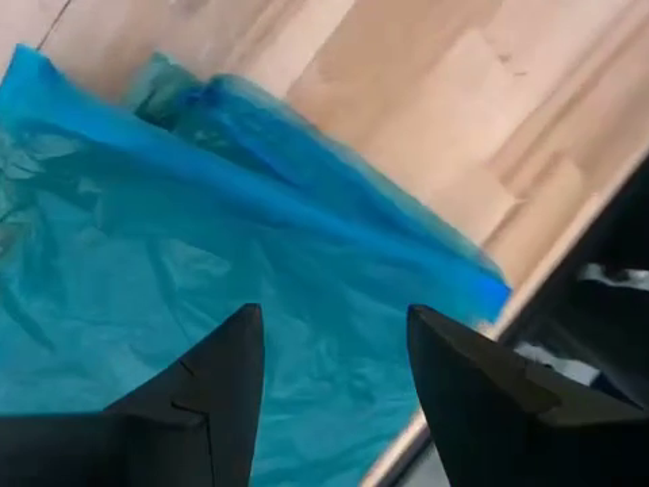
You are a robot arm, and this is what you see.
<question>In a straight line, how far is the darker teal-green bag @ (135,271) from the fingertips?</question>
<answer>About 106 mm</answer>
